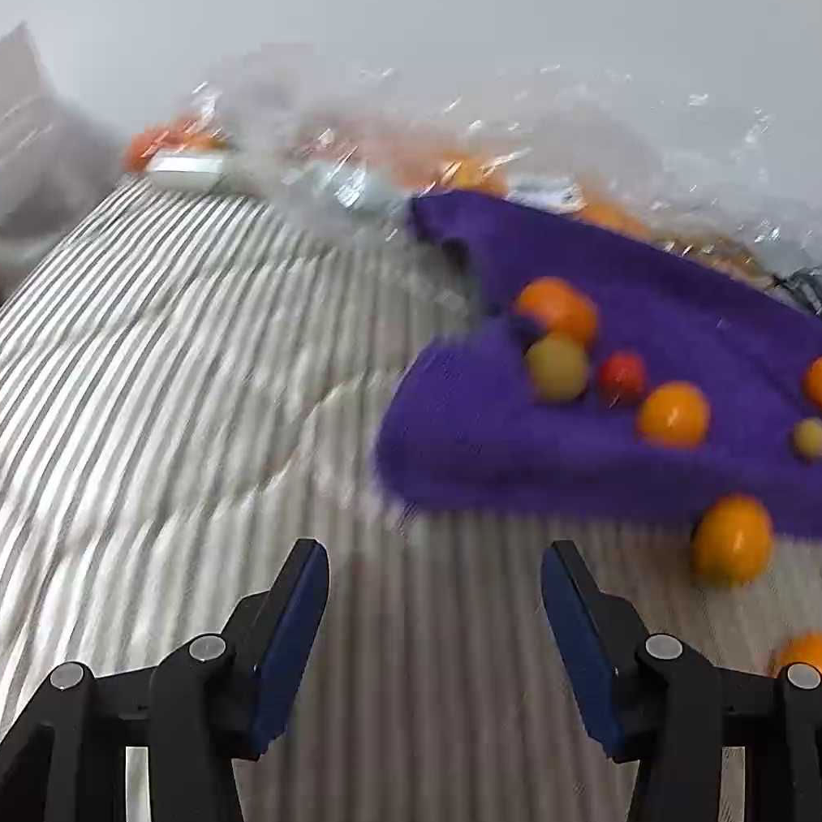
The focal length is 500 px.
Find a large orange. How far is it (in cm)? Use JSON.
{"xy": [548, 301], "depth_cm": 21.0}
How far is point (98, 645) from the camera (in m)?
0.102
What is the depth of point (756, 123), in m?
0.329
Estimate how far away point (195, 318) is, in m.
0.202
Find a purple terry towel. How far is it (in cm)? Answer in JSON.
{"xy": [467, 436], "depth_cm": 14.5}
